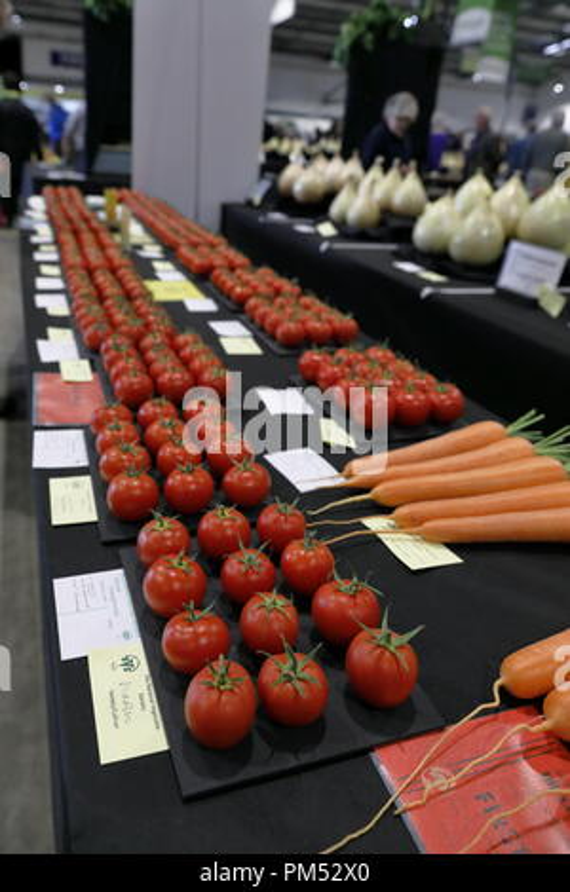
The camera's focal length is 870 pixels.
Set the gripper width for the red tomato at (221,705): how wide is it, in m? Leave out the unit. Answer: 0.062
Compare the depth of the orange carrot at (443,445) and the red tomato at (221,705). Which is farther? Answer: orange carrot
